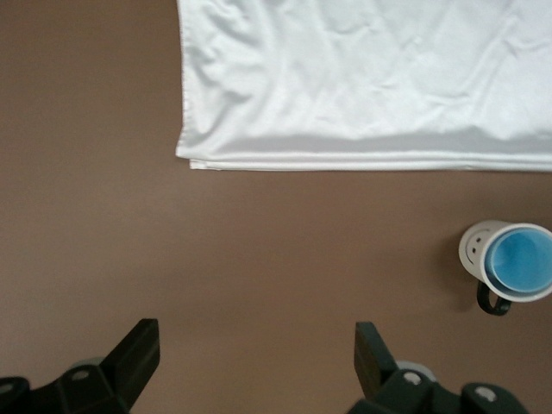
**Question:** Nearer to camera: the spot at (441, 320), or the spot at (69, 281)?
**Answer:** The spot at (441, 320)

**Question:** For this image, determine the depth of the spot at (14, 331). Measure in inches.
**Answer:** 24.5 inches

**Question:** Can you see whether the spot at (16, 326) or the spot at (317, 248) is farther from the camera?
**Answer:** The spot at (16, 326)

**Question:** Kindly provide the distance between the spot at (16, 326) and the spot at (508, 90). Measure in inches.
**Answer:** 35.8 inches

